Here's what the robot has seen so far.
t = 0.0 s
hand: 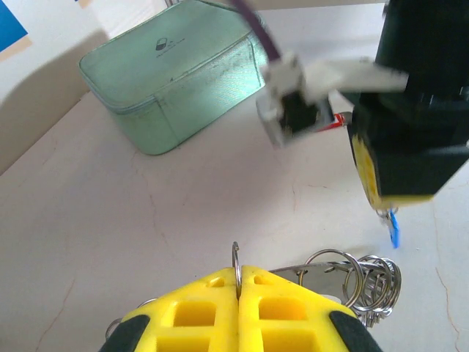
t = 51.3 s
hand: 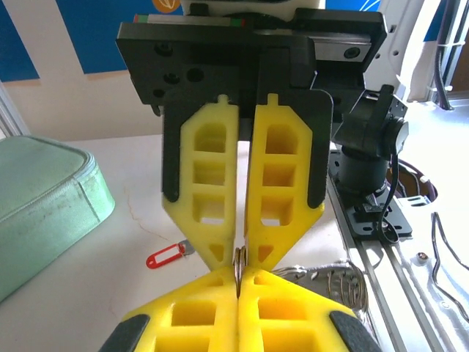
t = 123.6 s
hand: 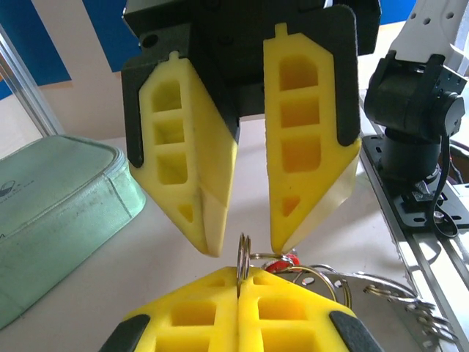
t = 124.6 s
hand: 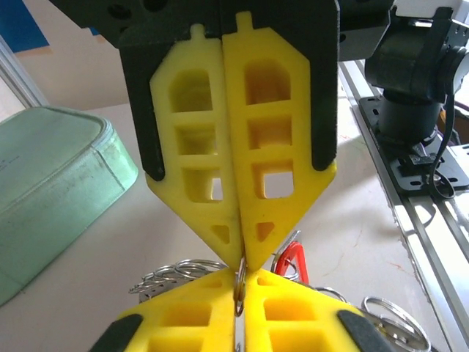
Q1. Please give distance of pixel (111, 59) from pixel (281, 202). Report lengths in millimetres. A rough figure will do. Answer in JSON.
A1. {"estimate_mm": 705}

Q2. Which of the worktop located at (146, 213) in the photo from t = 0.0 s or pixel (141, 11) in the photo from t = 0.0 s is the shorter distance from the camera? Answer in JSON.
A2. {"estimate": "worktop located at (146, 213) in the photo from t = 0.0 s"}

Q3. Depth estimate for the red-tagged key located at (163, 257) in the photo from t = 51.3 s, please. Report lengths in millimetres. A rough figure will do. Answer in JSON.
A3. {"estimate_mm": 353}

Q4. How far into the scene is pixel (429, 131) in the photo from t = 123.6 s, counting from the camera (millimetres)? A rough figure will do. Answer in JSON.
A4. {"estimate_mm": 289}

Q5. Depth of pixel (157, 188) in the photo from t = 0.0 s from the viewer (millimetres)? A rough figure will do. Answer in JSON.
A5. {"estimate_mm": 373}

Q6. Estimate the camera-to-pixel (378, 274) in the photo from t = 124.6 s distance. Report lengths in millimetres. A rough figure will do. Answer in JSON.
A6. {"estimate_mm": 253}

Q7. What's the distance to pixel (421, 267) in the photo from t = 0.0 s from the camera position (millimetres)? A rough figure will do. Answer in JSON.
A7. {"estimate_mm": 243}

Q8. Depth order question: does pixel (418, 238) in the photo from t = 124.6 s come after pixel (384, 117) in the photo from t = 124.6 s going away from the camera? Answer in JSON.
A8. {"estimate": false}

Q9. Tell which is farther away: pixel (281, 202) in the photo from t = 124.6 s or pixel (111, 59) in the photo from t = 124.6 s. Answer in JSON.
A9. {"estimate": "pixel (111, 59) in the photo from t = 124.6 s"}

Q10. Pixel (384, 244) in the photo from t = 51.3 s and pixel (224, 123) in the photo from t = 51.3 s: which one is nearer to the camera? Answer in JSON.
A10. {"estimate": "pixel (224, 123) in the photo from t = 51.3 s"}

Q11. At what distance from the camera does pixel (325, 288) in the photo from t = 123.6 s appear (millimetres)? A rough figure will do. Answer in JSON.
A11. {"estimate_mm": 263}

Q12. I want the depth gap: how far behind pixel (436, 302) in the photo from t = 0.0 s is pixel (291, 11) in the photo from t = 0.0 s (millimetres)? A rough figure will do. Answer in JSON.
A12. {"estimate_mm": 373}

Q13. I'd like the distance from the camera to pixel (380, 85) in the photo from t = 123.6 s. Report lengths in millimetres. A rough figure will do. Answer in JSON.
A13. {"estimate_mm": 306}

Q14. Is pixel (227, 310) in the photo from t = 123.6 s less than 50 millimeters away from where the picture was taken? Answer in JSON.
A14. {"estimate": false}

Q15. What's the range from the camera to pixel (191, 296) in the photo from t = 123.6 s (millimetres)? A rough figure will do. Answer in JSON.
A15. {"estimate_mm": 73}

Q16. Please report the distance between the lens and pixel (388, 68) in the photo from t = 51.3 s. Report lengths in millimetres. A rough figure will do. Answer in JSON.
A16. {"estimate_mm": 311}

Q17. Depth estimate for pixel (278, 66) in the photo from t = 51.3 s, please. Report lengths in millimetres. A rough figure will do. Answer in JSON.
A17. {"estimate_mm": 97}

